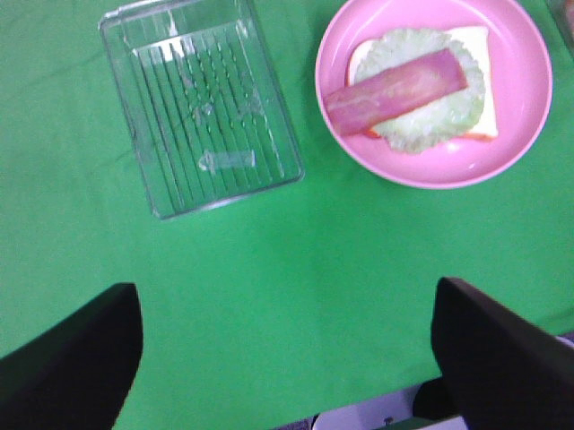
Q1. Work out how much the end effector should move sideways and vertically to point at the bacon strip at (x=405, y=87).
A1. For a straight-on approach to the bacon strip at (x=405, y=87), shift the end effector 11.3 centimeters right and 2.2 centimeters up.

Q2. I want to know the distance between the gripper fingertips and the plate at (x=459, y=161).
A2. The straight-line distance between the gripper tips and the plate at (x=459, y=161) is 34.4 centimeters.

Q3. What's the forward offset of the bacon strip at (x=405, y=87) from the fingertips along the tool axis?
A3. The forward distance from the fingertips along the gripper's axis to the bacon strip at (x=405, y=87) is 30.6 centimeters.

